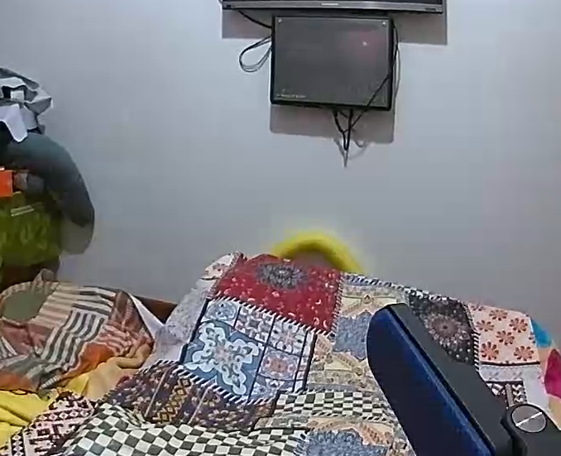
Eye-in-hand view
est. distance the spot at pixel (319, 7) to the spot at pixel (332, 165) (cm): 51.8
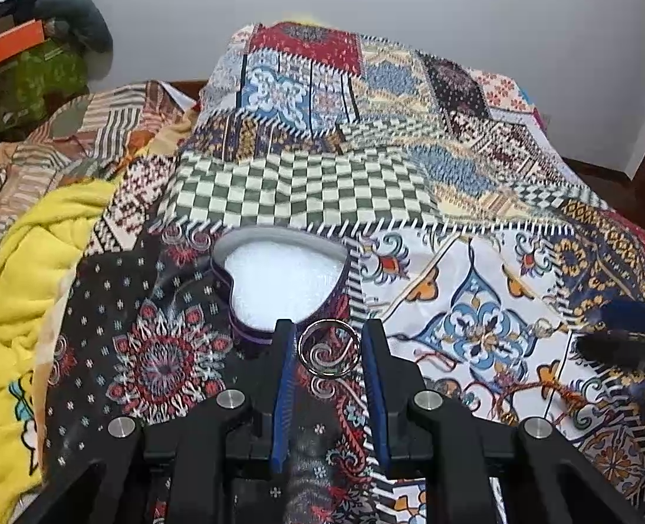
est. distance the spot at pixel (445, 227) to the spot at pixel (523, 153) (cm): 46.1
